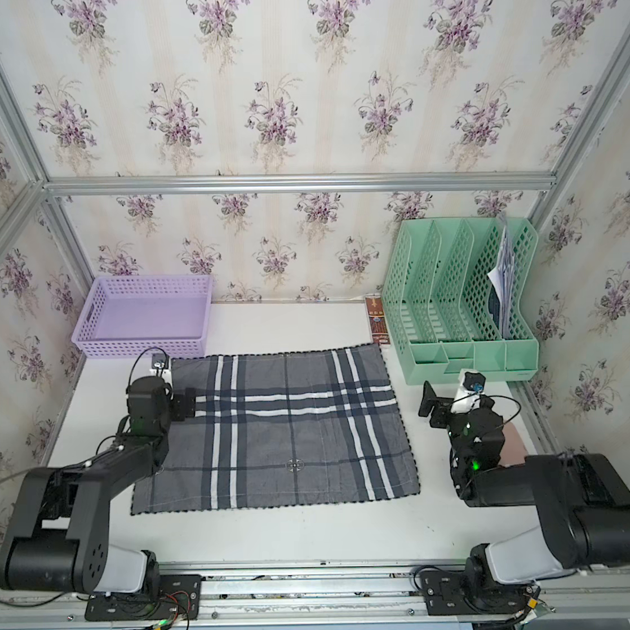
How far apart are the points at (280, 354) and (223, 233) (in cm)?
35.6
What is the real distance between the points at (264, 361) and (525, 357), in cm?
68.0
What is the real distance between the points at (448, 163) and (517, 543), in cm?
80.4
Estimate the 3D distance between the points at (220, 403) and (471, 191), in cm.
81.0
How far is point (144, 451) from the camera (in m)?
0.641
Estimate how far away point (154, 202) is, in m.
1.025
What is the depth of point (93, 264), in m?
1.160
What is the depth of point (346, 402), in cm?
100.8
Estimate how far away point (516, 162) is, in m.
0.962
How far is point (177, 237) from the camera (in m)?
1.107
